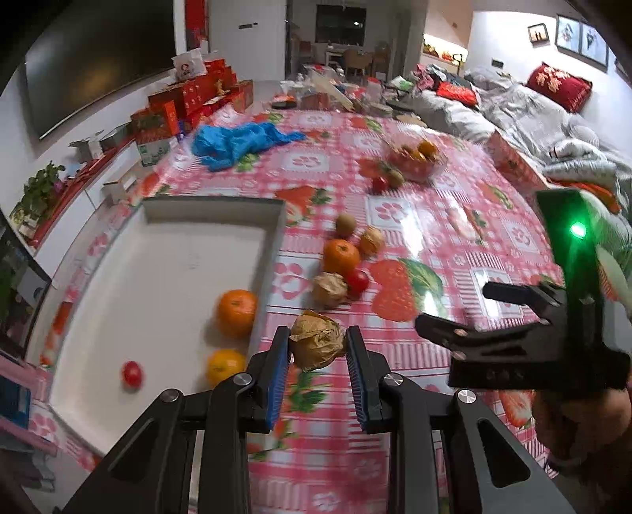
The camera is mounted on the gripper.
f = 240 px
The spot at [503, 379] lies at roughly 9.2 centimeters from the camera.
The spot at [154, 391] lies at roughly 15.5 centimeters from the camera.
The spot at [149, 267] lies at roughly 23.3 centimeters from the camera.
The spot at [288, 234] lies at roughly 27.9 centimeters from the camera.
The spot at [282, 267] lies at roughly 24.9 centimeters from the camera.
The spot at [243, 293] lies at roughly 18.9 centimeters from the camera.
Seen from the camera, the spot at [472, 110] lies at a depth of 158.8 centimeters.
